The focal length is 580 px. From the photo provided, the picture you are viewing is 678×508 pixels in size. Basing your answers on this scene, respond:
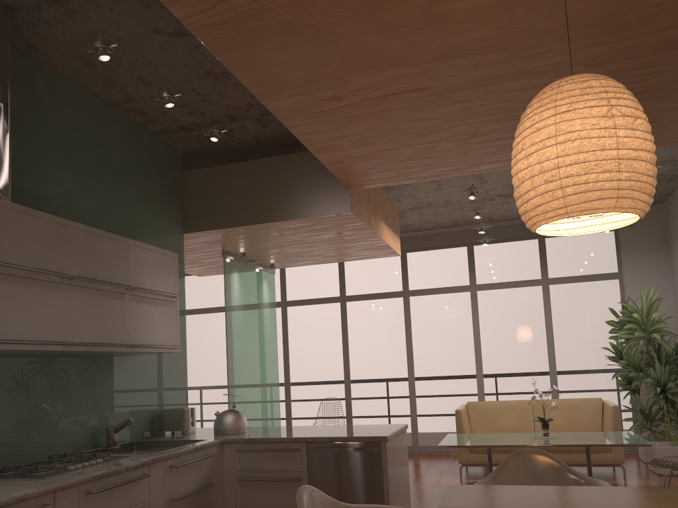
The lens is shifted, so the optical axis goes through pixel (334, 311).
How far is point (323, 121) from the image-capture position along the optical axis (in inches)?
134

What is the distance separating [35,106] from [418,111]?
7.82 ft

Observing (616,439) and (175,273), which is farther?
(616,439)

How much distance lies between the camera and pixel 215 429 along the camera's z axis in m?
4.42

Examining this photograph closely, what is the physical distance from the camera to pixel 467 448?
6.83 m

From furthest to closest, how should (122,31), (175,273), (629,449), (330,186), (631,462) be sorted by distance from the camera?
(629,449) > (631,462) > (330,186) > (175,273) > (122,31)

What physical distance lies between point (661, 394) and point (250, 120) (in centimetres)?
530

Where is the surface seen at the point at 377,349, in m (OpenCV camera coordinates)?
(0.66, 0.61, 9.14)

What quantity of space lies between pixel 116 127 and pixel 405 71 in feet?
8.36

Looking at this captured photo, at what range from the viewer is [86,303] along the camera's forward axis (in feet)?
11.2

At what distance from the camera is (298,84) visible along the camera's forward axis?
116 inches

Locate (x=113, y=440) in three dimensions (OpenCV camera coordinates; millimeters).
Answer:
(-1503, 885, 3970)

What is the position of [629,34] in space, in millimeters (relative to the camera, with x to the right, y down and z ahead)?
(1331, -1248, 2633)

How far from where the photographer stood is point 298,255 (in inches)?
256

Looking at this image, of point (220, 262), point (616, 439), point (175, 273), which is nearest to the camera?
point (175, 273)

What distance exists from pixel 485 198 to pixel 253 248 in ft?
10.5

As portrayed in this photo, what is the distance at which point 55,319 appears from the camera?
3.18 m

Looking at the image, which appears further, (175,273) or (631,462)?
(631,462)

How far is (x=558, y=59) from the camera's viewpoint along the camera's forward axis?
282 cm

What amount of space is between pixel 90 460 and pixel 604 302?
7190 mm

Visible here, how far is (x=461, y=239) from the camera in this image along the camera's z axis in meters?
8.83

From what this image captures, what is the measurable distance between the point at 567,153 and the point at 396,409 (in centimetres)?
759

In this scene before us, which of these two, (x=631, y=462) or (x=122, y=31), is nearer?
(x=122, y=31)
